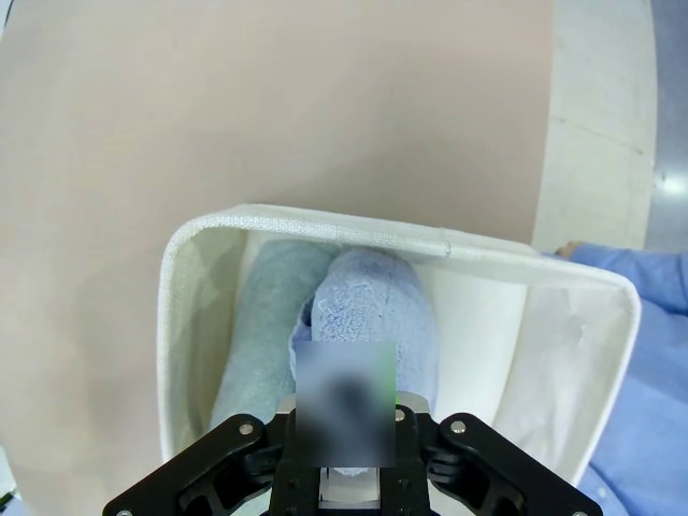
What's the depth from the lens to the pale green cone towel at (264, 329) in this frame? 0.251 m
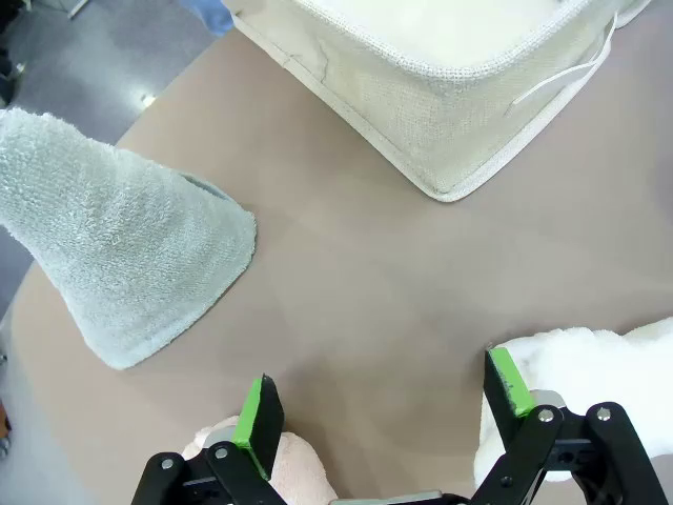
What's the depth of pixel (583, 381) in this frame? 0.151 m
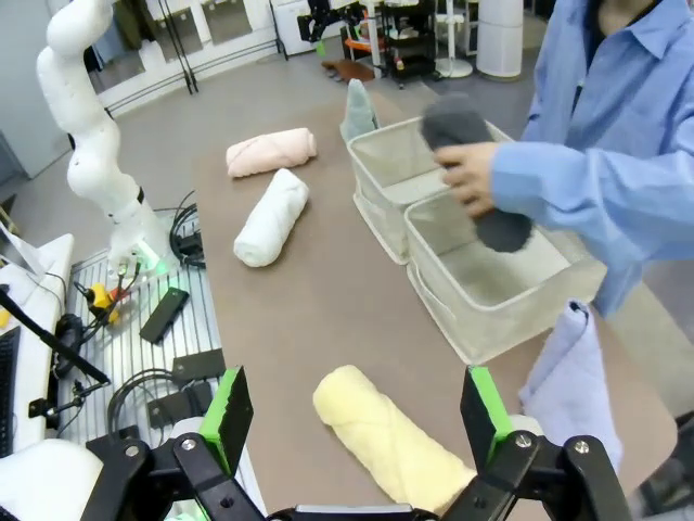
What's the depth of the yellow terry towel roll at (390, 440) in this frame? 0.431 m
